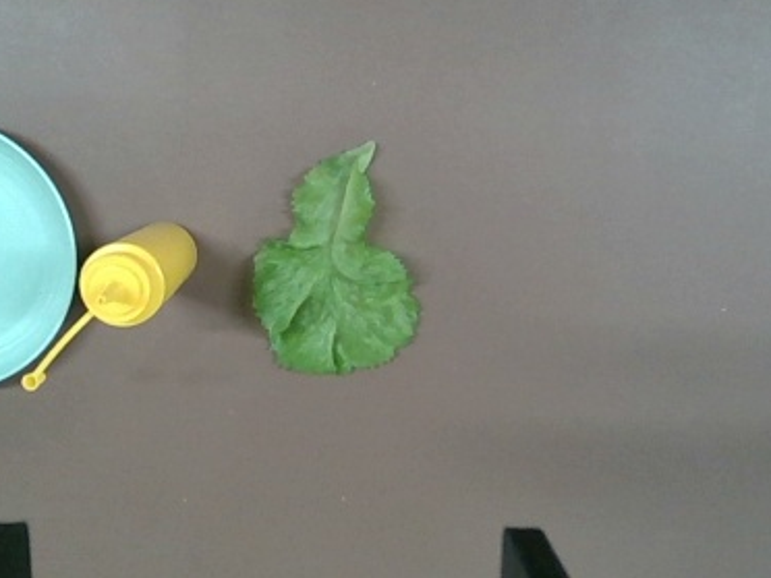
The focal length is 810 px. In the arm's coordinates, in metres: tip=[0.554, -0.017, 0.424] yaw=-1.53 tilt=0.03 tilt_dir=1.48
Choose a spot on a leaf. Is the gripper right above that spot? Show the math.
Leaf: pixel (332, 297)
Going straight down, the gripper lands at: (321, 273)
Offset right in the picture ≈ 0.007 m
Offset up in the picture ≈ -0.018 m
Picture right, in the arm's axes = (cos(yaw), sin(yaw)) = (cos(-1.53), sin(-1.53)) = (0.041, -0.999)
Picture up, in the arm's axes = (-sin(yaw), cos(yaw)) = (0.999, 0.041)
Move = offset right × picture right + offset up × picture up = 0.007 × (0.041, -0.999) + (-0.018) × (0.999, 0.041) = (-0.018, -0.008) m
New position = tip + move = (0.554, -0.017) + (-0.018, -0.008) = (0.536, -0.025) m
Distance to move = √((-0.018)² + (-0.008)²) = 0.01970 m
Lined up (within 0.02 m)? 0.01970 < 0.02, so yes
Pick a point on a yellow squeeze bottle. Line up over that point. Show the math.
Yellow squeeze bottle: pixel (135, 272)
Going straight down, the gripper lands at: (321, 273)
Offset right in the picture ≈ -0.098 m
Offset up in the picture ≈ 0.019 m
Picture right, in the arm's axes = (cos(yaw), sin(yaw)) = (cos(-1.53), sin(-1.53)) = (0.041, -0.999)
Picture up, in the arm's axes = (-sin(yaw), cos(yaw)) = (0.999, 0.041)
Move = offset right × picture right + offset up × picture up = -0.098 × (0.041, -0.999) + 0.019 × (0.999, 0.041) = (0.015, 0.099) m
New position = tip + move = (0.554, -0.017) + (0.015, 0.099) = (0.569, 0.082) m
Distance to move = √(0.015² + 0.099²) = 0.100 m
Lined up before moving (within 0.02 m)? 0.100 ≥ 0.02, so no
